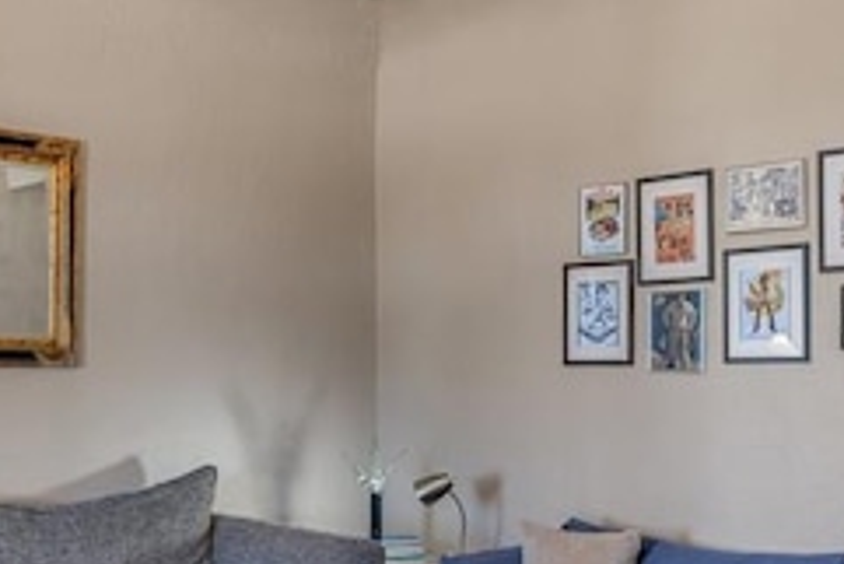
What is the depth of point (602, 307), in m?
4.254
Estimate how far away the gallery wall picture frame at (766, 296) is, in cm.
375.8
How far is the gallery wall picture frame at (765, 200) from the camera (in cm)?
377.5
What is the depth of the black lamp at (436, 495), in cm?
436.7
